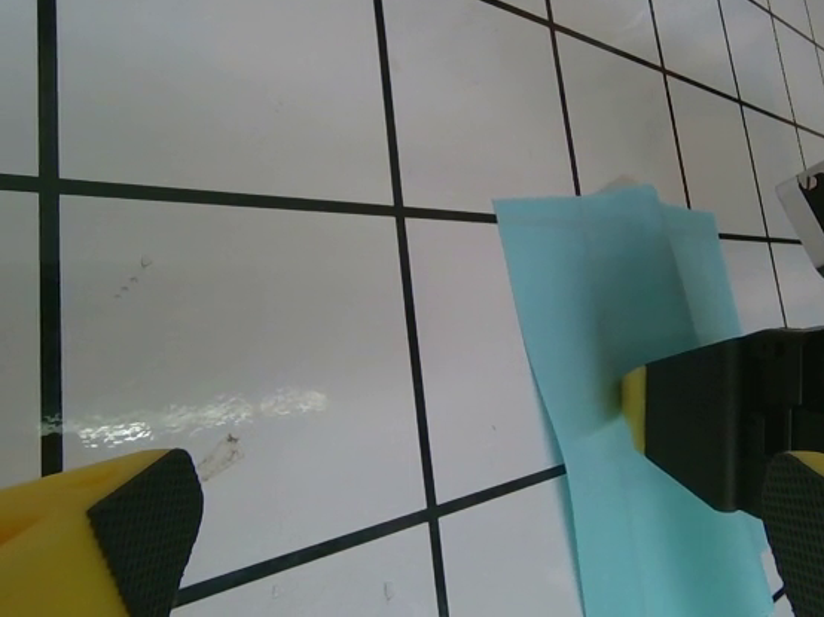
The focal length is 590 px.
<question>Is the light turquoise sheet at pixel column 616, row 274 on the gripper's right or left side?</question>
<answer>right</answer>
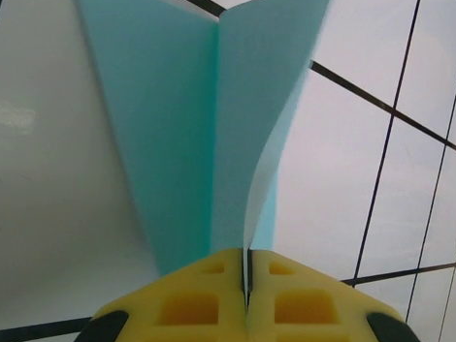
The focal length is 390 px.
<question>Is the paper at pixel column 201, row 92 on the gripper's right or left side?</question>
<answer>left</answer>
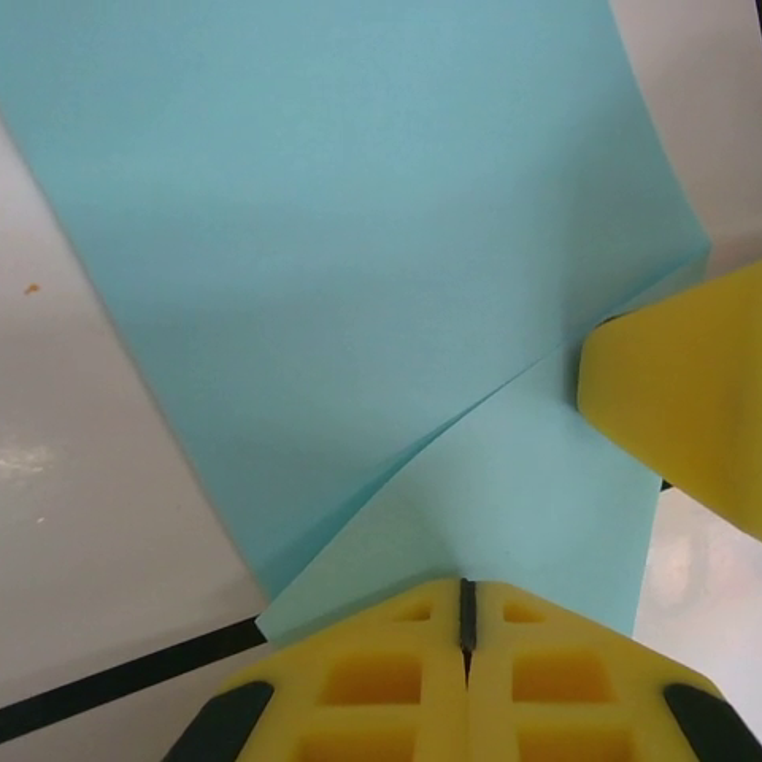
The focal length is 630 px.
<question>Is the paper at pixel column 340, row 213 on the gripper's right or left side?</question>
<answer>left</answer>
